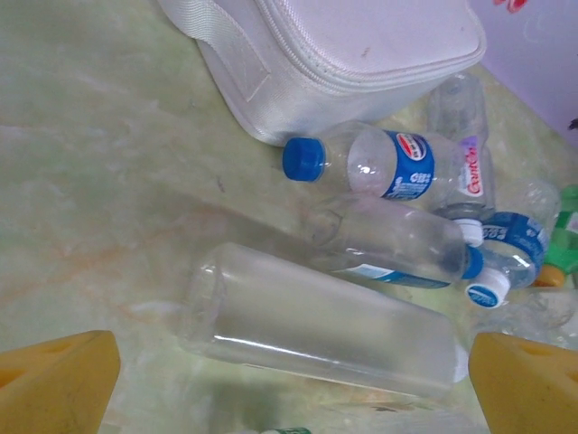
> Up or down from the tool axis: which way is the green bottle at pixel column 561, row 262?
It's down in the gripper's frame.
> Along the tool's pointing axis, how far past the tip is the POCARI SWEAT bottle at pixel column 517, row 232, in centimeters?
Looks like 20.3cm.
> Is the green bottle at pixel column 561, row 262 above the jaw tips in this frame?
Yes.
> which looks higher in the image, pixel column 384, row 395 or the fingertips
In the image, the fingertips appear higher than pixel column 384, row 395.
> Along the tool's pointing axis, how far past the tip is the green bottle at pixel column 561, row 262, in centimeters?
Looks like 25.3cm.
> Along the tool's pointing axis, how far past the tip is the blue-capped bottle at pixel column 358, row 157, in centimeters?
Looks like 17.1cm.
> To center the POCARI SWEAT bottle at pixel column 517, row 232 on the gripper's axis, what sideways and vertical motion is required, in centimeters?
Move the gripper 19.9cm right and 9.3cm down.
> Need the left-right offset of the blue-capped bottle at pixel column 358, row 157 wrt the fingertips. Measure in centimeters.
About 4.4cm right.
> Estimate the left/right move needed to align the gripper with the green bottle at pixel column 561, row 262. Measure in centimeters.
Should be 29.6cm right.
